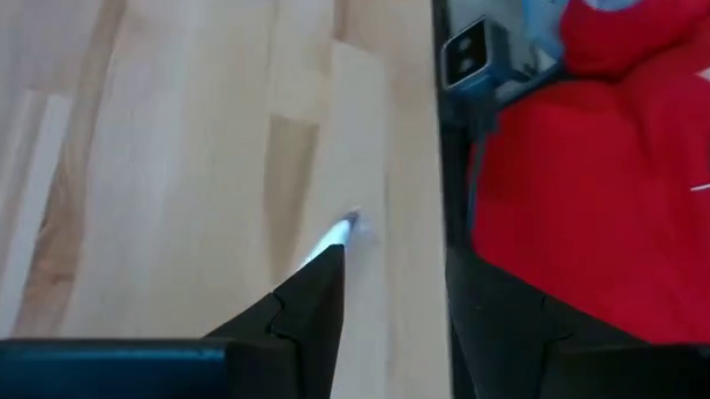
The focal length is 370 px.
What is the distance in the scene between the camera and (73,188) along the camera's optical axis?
0.169 metres

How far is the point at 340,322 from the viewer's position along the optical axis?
0.309 ft

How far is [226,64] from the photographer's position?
0.221 meters

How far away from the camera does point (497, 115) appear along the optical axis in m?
0.297

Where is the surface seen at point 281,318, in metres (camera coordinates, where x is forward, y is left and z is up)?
(0.064, 0.013, -0.020)

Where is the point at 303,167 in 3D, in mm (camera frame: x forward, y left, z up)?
(230, 31, 20)

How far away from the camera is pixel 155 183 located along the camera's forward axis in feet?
0.611

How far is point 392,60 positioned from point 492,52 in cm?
7.4

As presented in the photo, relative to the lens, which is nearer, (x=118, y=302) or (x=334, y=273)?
(x=334, y=273)

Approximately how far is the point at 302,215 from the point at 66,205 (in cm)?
11.3

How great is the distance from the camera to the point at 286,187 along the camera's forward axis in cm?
22.1

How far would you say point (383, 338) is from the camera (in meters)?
0.229

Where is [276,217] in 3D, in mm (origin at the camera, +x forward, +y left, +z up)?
(214, 45, -10)

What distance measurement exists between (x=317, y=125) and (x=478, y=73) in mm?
123

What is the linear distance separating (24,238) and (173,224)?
5.7cm

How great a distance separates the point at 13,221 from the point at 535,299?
0.646 ft

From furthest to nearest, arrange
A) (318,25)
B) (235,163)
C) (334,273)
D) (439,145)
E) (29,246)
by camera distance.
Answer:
1. (439,145)
2. (318,25)
3. (235,163)
4. (29,246)
5. (334,273)

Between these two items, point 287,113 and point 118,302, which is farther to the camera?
point 287,113

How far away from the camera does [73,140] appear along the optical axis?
0.173 m

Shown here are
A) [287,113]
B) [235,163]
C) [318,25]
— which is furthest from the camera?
[318,25]

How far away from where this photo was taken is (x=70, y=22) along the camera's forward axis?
0.184m

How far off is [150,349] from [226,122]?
194 millimetres

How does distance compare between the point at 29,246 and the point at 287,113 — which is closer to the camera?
the point at 29,246
